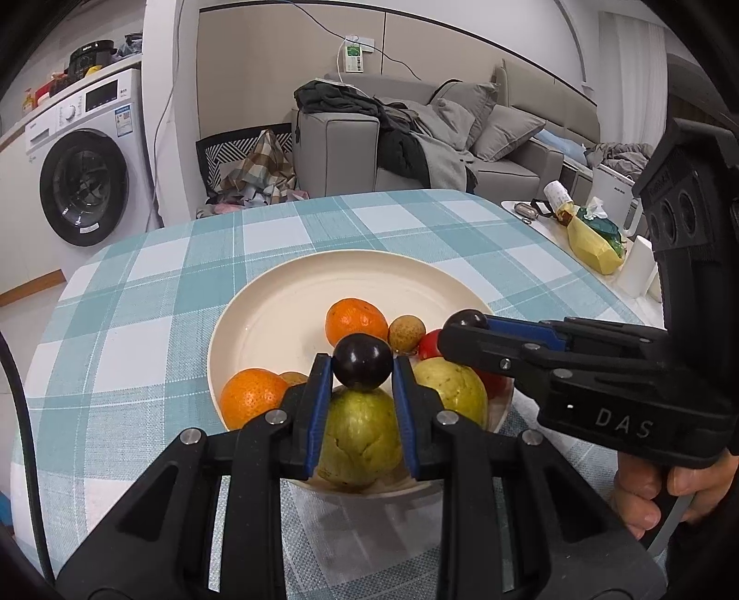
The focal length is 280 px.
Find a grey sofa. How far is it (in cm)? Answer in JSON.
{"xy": [336, 158], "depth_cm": 103.1}
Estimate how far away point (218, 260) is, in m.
0.334
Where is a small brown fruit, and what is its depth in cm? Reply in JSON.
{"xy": [407, 333], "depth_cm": 21.8}
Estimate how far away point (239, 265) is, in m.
0.330
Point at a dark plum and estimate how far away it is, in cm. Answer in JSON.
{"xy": [363, 364], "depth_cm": 12.1}
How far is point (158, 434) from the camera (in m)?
0.155
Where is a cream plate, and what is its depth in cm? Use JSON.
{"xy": [295, 295], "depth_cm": 27.3}
